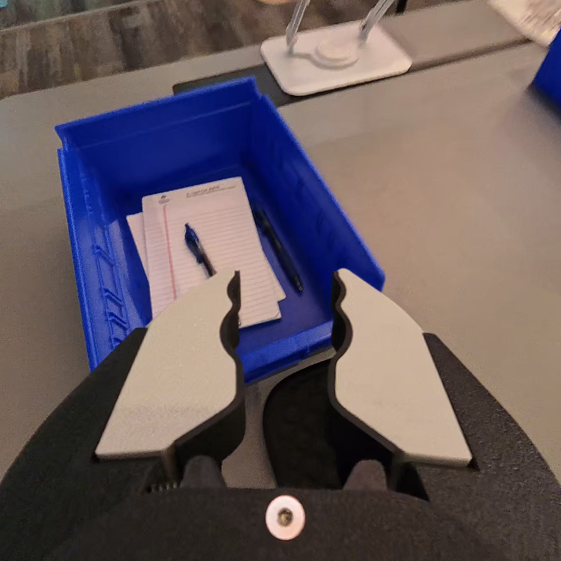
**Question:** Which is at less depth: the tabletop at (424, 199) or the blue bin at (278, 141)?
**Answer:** blue bin

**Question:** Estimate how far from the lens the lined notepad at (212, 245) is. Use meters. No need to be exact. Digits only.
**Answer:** 0.37

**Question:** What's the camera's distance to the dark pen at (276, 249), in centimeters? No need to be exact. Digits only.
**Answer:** 36

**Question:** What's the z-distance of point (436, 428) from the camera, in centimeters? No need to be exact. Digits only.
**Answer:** 7

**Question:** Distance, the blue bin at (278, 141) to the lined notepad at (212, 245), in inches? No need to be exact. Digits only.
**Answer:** 5

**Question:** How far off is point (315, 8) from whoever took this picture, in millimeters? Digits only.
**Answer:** 2134

